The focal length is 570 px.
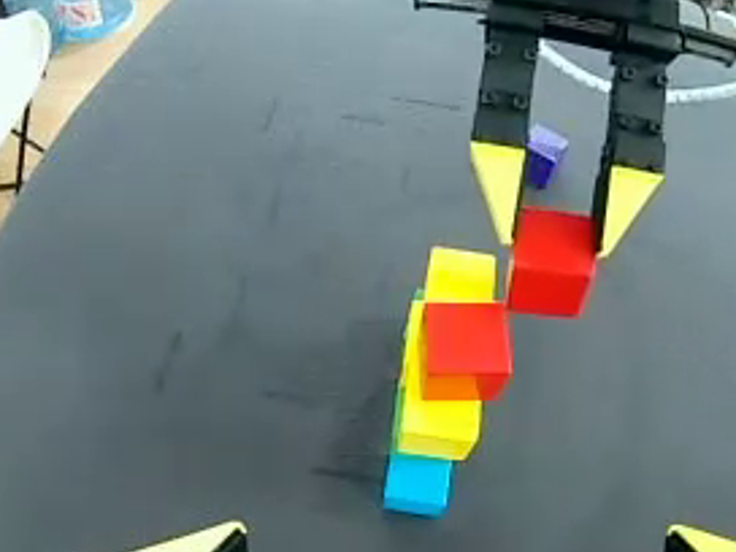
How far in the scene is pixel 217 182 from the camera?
40.2 cm

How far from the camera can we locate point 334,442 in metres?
0.303

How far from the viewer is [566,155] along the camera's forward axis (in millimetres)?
433

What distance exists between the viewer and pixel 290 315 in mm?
345

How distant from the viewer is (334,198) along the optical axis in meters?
0.397

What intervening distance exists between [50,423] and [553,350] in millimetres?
315

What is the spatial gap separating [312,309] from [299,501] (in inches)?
4.60

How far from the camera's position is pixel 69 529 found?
26.7 centimetres

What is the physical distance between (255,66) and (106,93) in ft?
0.455

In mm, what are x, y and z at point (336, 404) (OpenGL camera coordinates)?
(-18, -72, -315)

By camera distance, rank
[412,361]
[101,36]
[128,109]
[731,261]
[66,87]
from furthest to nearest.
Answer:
[101,36], [66,87], [128,109], [731,261], [412,361]

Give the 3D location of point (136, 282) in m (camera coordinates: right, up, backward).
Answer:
(-0.153, -0.002, -0.355)

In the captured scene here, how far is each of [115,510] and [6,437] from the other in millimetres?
92

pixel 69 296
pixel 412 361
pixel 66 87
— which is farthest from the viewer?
pixel 66 87

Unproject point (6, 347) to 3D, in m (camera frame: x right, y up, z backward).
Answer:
(-0.245, -0.041, -0.325)

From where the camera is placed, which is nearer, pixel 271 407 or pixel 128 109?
pixel 271 407

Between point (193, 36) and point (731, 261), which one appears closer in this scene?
point (731, 261)

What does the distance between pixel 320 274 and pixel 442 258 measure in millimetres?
117

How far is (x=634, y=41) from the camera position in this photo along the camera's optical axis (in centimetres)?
18.9

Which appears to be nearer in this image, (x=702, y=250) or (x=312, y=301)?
(x=312, y=301)

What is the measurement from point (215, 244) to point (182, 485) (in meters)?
0.159

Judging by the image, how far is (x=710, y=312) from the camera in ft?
1.168

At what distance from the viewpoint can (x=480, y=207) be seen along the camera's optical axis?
0.398 metres
